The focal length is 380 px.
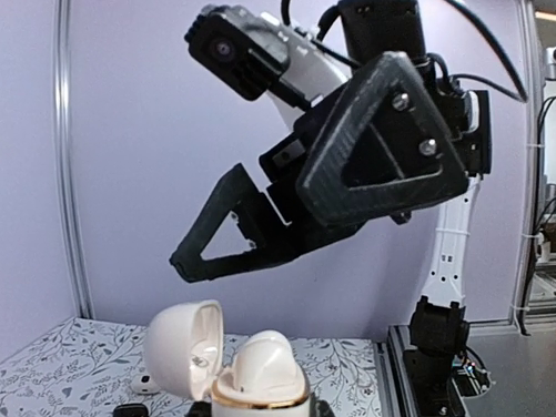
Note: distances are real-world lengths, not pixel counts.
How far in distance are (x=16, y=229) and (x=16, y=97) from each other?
0.28 m

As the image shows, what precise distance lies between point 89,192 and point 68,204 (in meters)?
0.06

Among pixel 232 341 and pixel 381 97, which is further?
pixel 232 341

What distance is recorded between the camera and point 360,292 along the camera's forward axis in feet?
2.45

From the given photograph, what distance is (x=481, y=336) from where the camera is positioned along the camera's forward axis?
2.178 ft

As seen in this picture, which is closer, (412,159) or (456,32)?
(412,159)

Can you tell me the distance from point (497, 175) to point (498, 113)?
0.407ft

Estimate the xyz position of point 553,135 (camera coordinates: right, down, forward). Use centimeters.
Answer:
(56.0, -15.3, 62.3)

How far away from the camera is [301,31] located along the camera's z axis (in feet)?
0.62

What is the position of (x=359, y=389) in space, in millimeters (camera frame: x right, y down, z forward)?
(131, 285, 542)

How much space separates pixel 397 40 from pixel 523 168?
0.61 meters

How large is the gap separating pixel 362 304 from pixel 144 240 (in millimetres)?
491

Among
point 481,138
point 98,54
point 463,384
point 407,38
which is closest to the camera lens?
point 407,38

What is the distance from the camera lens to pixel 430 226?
2.308 ft

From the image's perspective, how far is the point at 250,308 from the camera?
0.79 metres

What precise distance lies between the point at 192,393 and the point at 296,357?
628mm

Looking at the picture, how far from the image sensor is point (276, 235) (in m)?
0.23

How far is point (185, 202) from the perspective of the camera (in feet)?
2.54

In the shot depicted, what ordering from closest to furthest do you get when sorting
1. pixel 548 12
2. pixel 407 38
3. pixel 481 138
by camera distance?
1. pixel 407 38
2. pixel 481 138
3. pixel 548 12

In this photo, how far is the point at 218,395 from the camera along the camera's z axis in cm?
7.0

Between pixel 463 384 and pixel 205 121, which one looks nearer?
pixel 463 384

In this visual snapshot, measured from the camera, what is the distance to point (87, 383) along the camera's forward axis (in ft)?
1.78

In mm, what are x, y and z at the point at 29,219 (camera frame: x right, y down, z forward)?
(-533, 18, 692)
